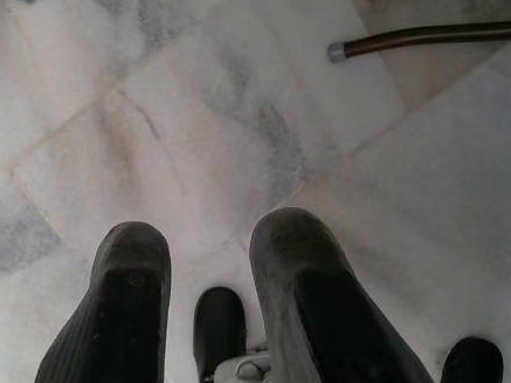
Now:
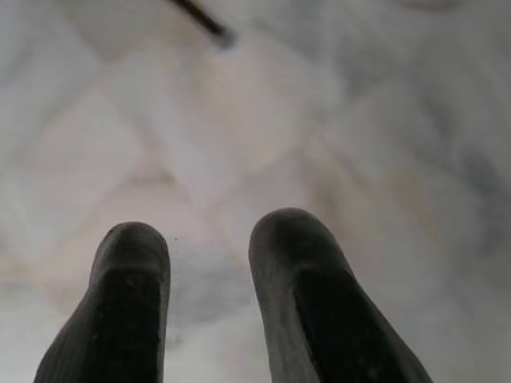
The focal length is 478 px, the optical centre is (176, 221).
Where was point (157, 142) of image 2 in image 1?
out of view
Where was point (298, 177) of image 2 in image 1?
[97, 131]
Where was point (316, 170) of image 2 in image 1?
[116, 124]
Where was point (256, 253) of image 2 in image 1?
on the gripper
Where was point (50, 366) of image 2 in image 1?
on the gripper
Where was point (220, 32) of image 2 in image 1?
out of view
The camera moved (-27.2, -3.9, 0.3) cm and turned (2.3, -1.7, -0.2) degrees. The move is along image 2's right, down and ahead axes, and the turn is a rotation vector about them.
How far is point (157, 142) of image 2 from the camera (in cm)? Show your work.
Match in image 1: out of view, so can't triangulate
Depth ~ 72.5 cm
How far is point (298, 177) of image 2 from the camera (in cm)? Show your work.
Match in image 1: (97, 131)
Lens distortion: small
With the camera's turn undone = (97, 131) rotated by (-2.3, 1.7, 0.2) degrees = (112, 151)
Disparity in x = 112 - 298 = -186 px
Pixels from centre = 112 - 176 = -64 px
Depth = (focal length * move right - pixels from centre * move ahead) / disparity = (478 * (-27.2) - (-64) * 0.3) / (-186) = (-13001.6 - (-19.2)) / (-186) = -12982.4 / (-186) = 69.8 cm
